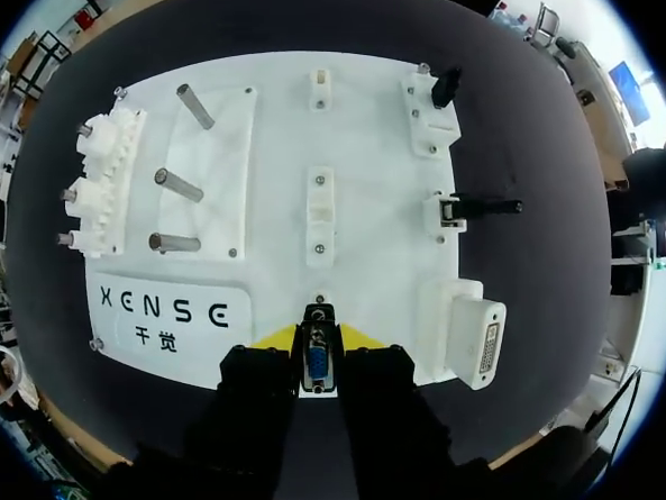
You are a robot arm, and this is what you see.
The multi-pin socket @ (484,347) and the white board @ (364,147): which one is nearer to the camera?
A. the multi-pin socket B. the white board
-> A.
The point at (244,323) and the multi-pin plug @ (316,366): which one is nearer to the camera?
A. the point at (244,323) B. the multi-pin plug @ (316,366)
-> B.
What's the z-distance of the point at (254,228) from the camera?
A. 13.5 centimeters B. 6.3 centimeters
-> A.
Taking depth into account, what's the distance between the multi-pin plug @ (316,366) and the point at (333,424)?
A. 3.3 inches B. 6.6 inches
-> A.
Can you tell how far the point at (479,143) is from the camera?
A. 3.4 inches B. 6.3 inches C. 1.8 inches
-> B.
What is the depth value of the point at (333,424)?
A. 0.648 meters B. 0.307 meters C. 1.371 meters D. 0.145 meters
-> D.
